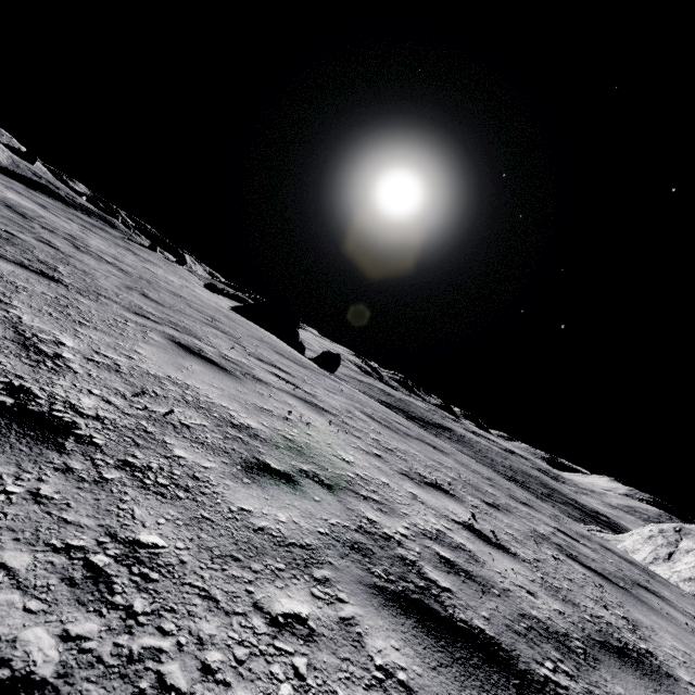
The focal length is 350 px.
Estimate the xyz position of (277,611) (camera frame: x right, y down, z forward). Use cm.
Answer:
(-25, 93, 123)

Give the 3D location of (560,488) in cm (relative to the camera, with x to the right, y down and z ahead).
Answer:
(3961, 2610, 6450)

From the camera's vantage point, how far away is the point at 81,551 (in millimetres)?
1078

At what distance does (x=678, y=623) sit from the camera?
4121 mm

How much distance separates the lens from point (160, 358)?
11.6 feet

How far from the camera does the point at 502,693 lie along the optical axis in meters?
1.40

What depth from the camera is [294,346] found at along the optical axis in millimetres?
35844

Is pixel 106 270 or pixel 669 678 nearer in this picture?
pixel 669 678

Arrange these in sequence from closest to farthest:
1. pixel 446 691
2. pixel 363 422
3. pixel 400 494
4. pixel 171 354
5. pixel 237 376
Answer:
pixel 446 691, pixel 400 494, pixel 171 354, pixel 237 376, pixel 363 422

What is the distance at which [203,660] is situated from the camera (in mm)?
947

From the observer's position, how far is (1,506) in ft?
3.56

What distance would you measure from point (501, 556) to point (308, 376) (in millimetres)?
6329

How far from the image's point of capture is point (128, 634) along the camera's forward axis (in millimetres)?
916

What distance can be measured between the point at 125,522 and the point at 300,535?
2.66 feet

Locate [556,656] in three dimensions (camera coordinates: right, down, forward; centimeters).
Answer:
(113, 167, 188)

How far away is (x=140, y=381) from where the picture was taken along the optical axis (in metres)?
2.68

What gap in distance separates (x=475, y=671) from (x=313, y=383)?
21.5ft

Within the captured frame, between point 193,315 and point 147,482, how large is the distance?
25.6ft

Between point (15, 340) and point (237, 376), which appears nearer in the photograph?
point (15, 340)

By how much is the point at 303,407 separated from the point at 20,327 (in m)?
3.04

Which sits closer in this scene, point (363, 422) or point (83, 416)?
point (83, 416)

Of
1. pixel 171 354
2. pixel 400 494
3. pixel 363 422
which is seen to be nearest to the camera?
pixel 400 494

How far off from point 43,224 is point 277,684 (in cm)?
1636
